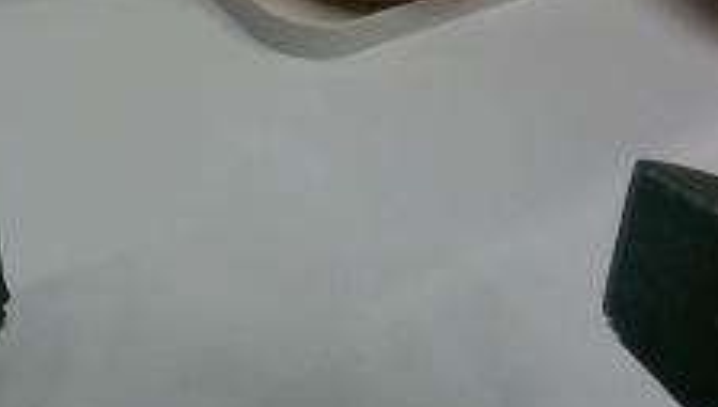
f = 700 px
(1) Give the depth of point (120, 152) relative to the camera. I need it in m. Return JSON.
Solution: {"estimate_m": 0.166}
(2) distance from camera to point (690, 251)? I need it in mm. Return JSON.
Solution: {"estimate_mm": 91}
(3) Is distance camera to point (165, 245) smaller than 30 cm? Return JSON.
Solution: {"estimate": true}
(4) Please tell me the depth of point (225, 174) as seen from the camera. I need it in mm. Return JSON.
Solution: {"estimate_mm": 169}
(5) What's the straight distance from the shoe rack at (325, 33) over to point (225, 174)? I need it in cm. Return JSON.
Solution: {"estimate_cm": 6.1}
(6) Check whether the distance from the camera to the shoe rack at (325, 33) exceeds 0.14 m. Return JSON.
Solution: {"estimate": true}
